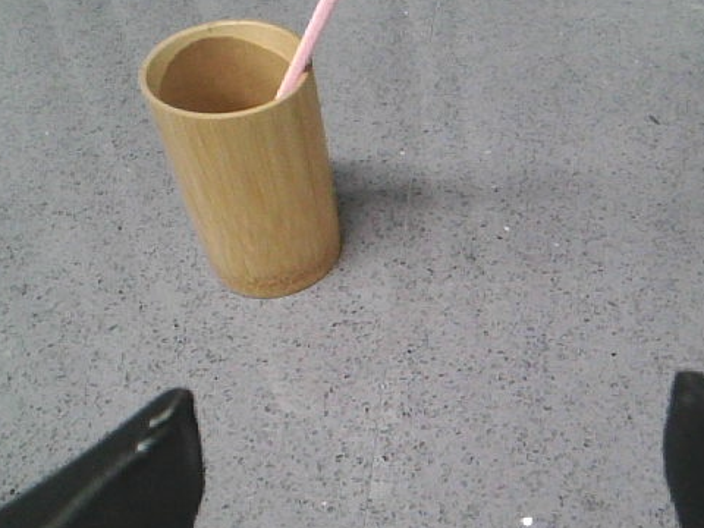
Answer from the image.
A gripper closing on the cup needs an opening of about 74 millimeters.
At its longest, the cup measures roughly 148 millimeters.
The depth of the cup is 326 millimeters.
